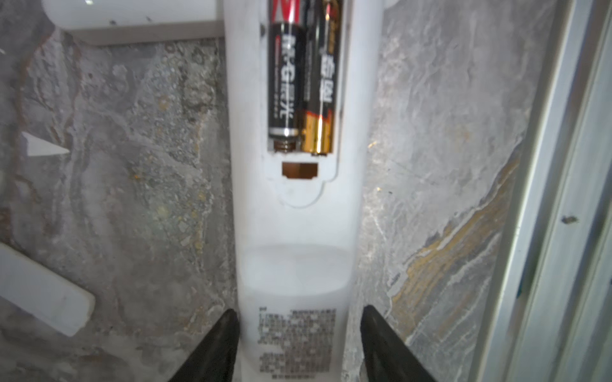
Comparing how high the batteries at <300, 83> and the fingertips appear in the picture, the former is higher.
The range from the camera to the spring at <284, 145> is 7.0 cm.
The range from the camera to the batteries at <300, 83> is 6.6 cm.
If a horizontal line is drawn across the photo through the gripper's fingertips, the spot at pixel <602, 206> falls above it.
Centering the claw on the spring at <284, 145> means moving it 0.4 cm left and 7.0 cm up.
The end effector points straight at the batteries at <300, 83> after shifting 0.1 cm right and 8.7 cm up.
